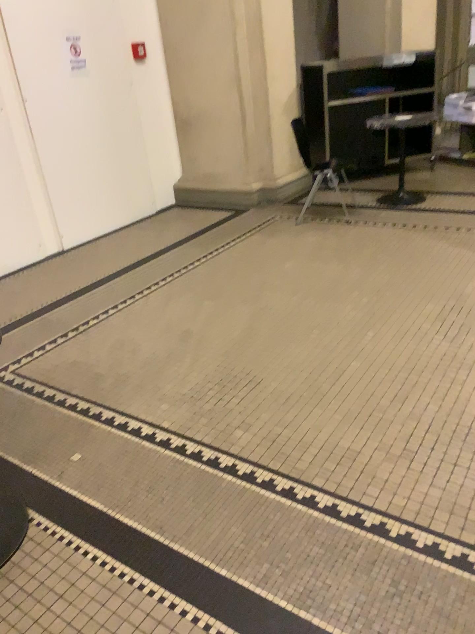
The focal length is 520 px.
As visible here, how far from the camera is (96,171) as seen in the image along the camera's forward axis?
478 cm

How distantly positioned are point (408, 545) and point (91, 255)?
141 inches

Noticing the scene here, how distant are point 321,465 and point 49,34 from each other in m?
4.00

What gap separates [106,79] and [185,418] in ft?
12.0

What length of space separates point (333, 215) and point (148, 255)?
1713 mm

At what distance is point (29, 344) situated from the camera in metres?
3.06

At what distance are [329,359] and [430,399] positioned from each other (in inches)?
21.1

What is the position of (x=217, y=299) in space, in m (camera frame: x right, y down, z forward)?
(-0.12, -0.07, 3.34)

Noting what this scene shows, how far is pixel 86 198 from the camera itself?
186 inches

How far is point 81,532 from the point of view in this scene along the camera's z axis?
5.71 feet

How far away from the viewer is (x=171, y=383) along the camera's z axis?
2.50 m

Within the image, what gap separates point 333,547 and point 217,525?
37 centimetres

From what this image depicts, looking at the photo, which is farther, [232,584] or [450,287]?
[450,287]

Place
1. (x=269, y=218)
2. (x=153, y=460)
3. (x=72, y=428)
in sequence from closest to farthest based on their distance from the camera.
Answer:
(x=153, y=460) → (x=72, y=428) → (x=269, y=218)

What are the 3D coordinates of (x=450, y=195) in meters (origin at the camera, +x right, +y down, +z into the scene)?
(2.01, -1.07, 4.93)

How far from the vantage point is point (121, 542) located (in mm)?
1685

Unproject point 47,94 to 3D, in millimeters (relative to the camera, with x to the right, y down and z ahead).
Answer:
(-1526, -1739, 4230)

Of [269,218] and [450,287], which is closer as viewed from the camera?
[450,287]

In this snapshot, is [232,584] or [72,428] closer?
[232,584]

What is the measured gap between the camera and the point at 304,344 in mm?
2711

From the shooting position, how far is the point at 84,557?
1.65 meters

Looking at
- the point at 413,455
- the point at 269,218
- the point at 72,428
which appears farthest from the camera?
the point at 269,218

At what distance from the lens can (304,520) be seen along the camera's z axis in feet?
5.53
